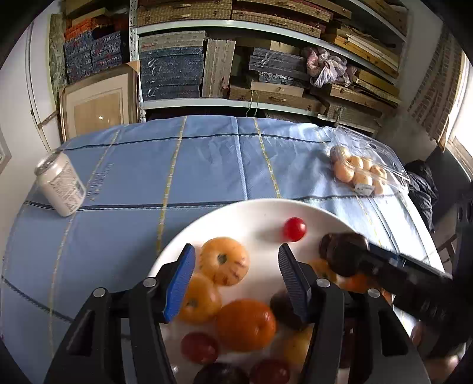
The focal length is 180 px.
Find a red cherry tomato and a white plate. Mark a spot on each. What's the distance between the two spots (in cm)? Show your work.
Red cherry tomato: pixel (294, 228), depth ≈ 19.0 cm
White plate: pixel (250, 212), depth ≈ 19.6 cm
Gap across the image ≈ 5.1 cm
Depth gap = 19.6 - 19.0 = 0.6 cm
Distance = sqrt(gap across the image^2 + depth gap^2) = sqrt(5.1^2 + 0.6^2) = 5.1 cm
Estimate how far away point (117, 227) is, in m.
0.193
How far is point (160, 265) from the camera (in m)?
0.140
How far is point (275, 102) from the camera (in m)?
1.019
